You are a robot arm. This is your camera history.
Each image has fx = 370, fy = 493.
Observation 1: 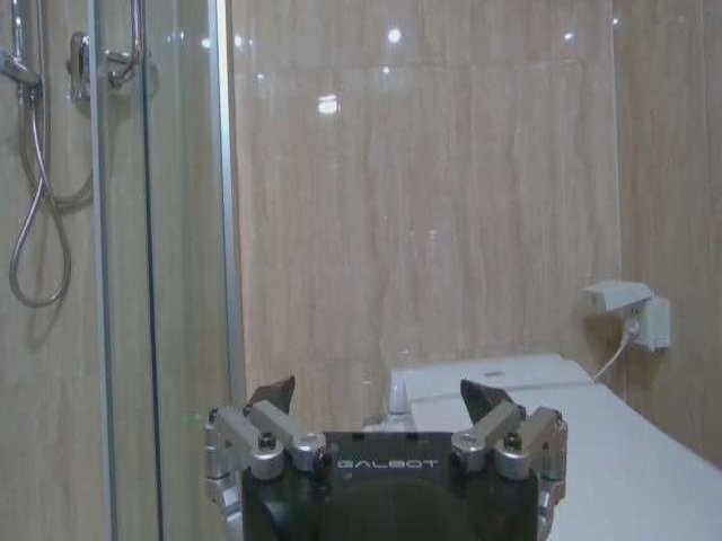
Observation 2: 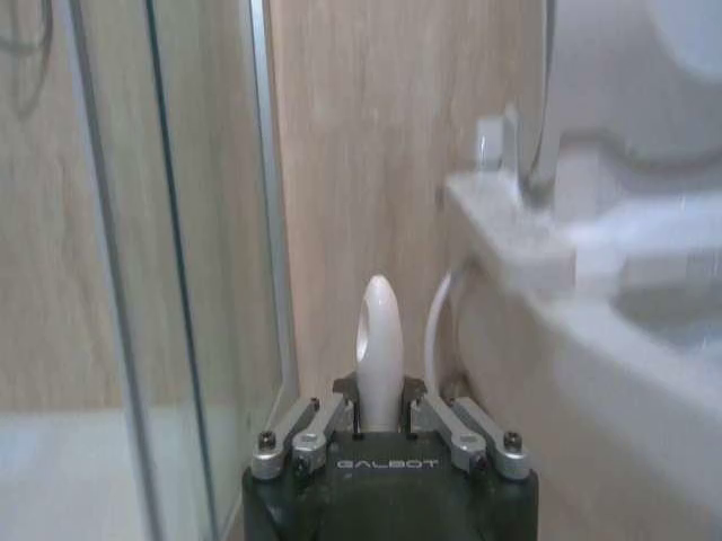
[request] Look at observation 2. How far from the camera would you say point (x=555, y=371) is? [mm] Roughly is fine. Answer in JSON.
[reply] {"result_mm": 387}
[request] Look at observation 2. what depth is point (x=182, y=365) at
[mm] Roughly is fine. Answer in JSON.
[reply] {"result_mm": 392}
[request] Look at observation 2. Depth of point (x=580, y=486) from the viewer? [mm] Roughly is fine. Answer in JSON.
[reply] {"result_mm": 383}
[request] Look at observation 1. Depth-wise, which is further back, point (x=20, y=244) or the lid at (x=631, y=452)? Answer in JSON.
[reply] {"result": "point (x=20, y=244)"}
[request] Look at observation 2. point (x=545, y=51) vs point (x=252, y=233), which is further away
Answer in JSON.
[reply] {"result": "point (x=252, y=233)"}
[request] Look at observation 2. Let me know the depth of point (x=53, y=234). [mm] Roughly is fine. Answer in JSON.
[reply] {"result_mm": 724}
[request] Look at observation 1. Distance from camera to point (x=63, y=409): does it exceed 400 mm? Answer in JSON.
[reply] {"result": true}
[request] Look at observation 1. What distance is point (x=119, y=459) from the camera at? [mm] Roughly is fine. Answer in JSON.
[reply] {"result_mm": 455}
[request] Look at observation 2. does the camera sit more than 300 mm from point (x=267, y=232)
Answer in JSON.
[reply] {"result": true}
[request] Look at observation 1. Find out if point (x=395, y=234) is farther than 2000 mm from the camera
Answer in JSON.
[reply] {"result": false}
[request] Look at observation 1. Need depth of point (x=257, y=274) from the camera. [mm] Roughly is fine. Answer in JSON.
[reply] {"result_mm": 922}
